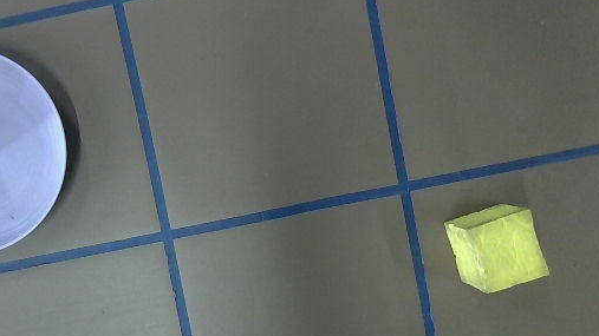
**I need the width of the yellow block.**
7.4 cm

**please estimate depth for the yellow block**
48.4 cm

